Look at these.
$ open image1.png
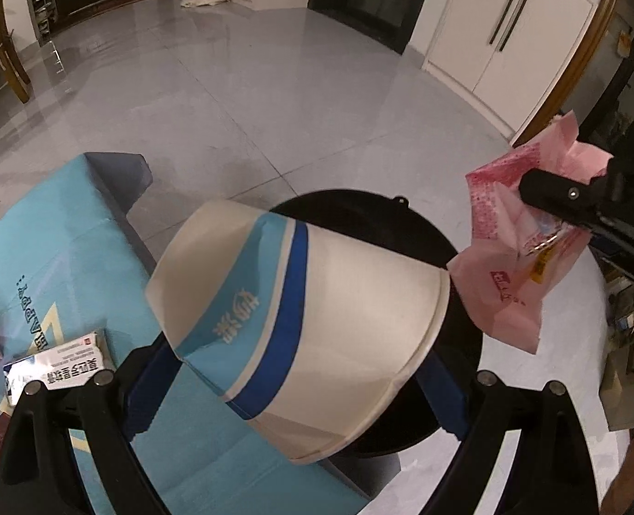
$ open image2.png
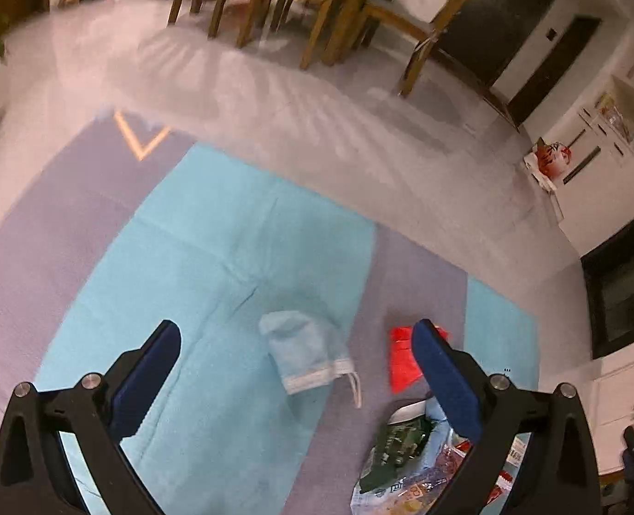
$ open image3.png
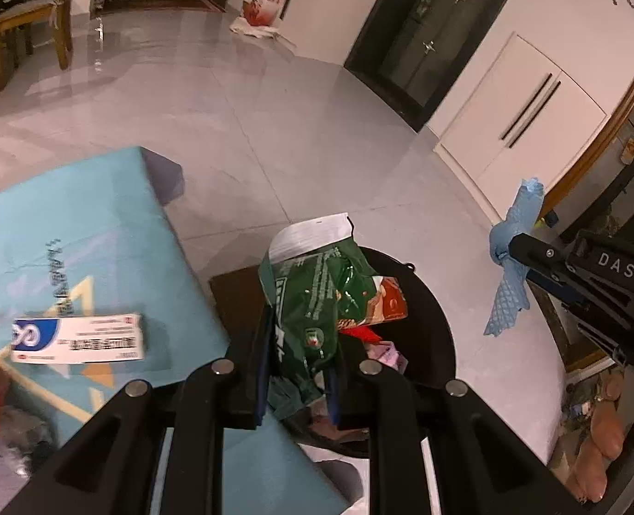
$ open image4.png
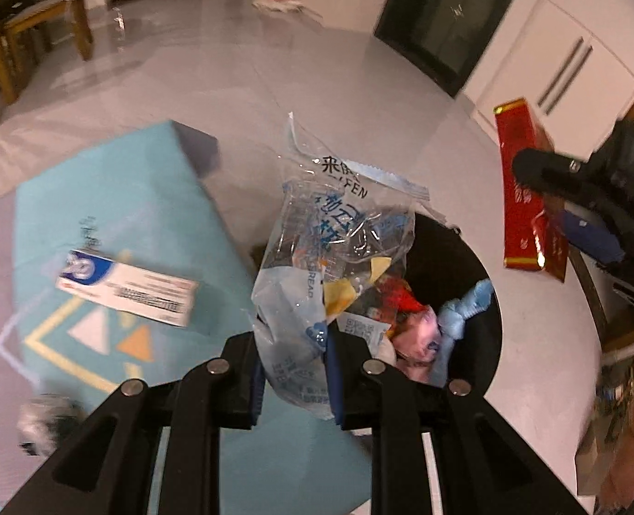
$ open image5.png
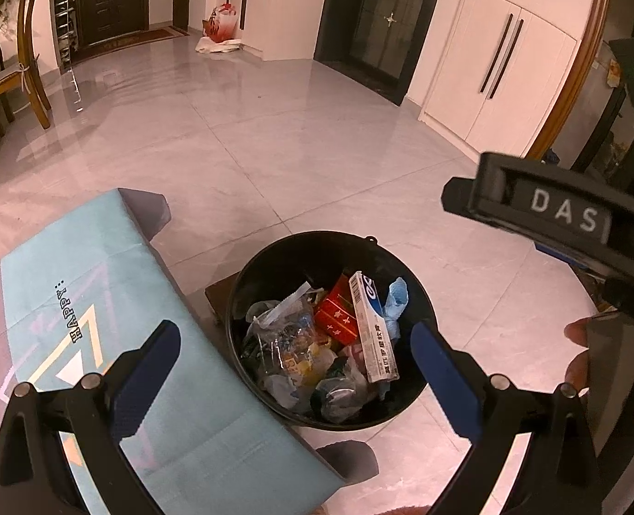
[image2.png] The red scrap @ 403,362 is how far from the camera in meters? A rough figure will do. 0.26
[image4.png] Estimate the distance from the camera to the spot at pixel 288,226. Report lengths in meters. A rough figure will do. 0.11
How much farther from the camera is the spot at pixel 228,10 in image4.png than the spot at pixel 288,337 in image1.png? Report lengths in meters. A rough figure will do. 1.37
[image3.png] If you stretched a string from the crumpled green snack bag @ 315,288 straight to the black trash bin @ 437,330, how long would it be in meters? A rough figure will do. 0.27
